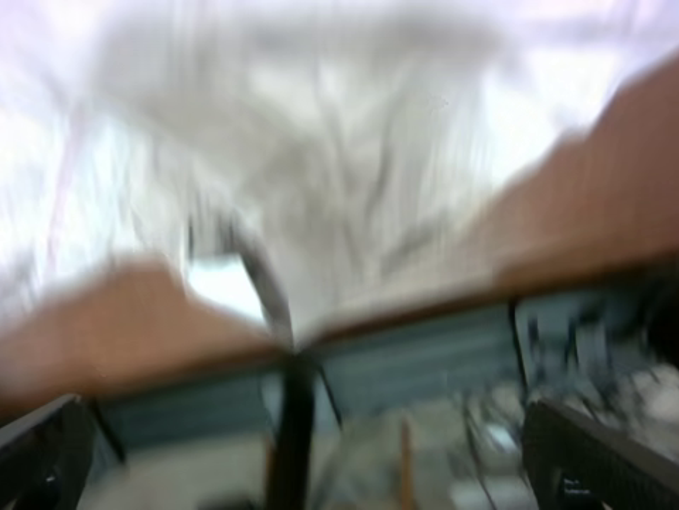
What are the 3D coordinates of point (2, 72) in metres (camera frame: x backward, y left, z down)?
(-0.265, 0.207, -0.112)

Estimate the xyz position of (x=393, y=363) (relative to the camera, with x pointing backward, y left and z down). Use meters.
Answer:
(-0.320, -0.037, 0.075)

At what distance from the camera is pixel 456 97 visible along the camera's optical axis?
0.881 ft

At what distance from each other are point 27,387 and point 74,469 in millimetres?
338

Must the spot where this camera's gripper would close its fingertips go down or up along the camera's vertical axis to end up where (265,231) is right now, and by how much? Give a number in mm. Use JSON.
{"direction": "up", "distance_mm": 50}

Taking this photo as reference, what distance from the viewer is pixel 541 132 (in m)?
0.275

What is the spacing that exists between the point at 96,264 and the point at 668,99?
369 mm

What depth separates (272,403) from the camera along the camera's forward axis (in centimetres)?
33.5

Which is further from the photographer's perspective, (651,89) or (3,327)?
(3,327)

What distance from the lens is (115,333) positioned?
1.084 feet

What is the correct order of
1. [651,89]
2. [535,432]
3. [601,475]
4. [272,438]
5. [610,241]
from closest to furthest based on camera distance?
[601,475] → [535,432] → [651,89] → [610,241] → [272,438]

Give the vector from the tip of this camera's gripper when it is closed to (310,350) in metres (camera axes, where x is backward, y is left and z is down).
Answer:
(-0.230, 0.014, 0.033)

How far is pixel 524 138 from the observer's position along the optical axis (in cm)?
27.6

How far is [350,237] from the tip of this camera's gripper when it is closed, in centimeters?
21.1

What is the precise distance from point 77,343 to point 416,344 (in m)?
0.251

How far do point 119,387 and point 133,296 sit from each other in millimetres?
81

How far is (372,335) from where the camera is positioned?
31.9 cm

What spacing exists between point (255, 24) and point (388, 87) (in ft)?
0.273

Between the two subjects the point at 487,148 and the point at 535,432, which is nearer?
the point at 535,432

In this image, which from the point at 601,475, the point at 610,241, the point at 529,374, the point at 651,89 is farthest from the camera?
the point at 529,374

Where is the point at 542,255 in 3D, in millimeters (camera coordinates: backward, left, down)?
(-292, -125, 0)

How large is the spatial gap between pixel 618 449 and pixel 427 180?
0.227 metres

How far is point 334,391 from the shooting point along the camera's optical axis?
32.9 cm

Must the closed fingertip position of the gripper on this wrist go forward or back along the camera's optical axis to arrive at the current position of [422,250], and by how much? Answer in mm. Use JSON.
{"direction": "forward", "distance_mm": 208}

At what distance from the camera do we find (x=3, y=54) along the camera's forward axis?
0.262m

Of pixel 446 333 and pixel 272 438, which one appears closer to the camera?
pixel 446 333

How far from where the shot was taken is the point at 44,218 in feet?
0.980
